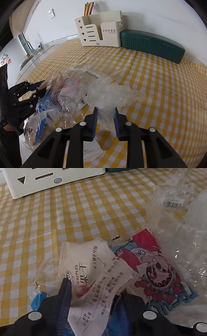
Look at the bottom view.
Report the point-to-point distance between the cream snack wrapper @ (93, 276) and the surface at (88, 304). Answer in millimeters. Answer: approximately 21 mm
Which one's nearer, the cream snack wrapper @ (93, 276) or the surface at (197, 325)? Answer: the surface at (197, 325)
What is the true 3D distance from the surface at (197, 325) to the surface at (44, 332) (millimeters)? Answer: approximately 71 mm
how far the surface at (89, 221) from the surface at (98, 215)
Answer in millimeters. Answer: approximately 17 mm
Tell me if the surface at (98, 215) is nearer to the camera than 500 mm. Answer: yes
